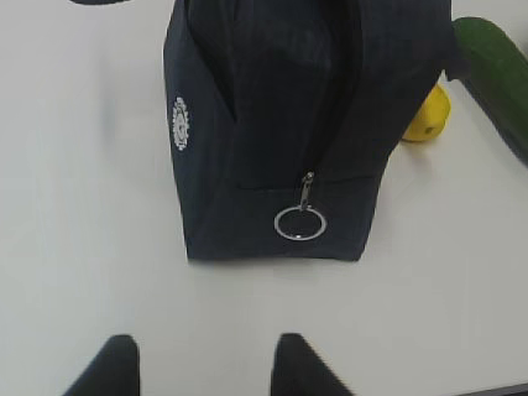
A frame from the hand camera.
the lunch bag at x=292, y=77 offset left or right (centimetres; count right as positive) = +4.4
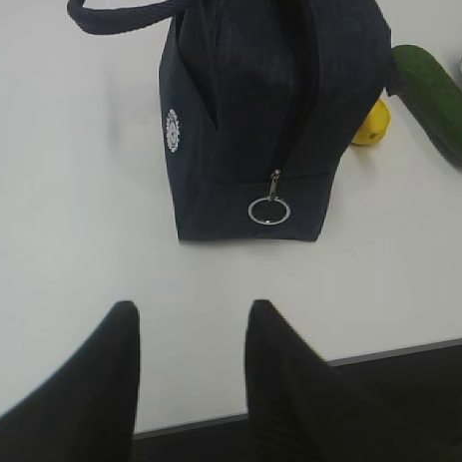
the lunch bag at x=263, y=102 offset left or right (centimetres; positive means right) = +4.6
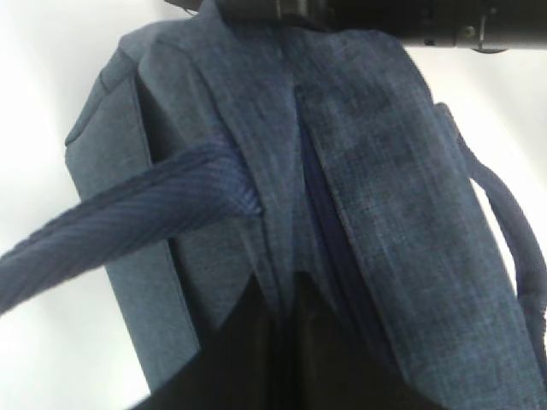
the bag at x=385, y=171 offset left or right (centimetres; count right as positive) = +2.6
